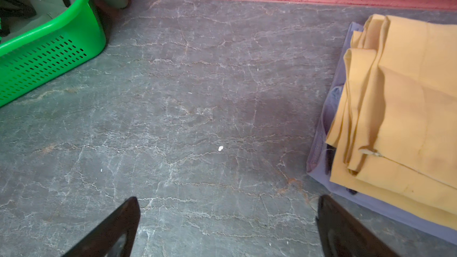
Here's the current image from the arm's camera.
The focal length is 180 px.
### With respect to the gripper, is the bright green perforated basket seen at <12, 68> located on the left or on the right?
Left

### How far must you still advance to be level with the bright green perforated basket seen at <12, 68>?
Approx. 213 mm

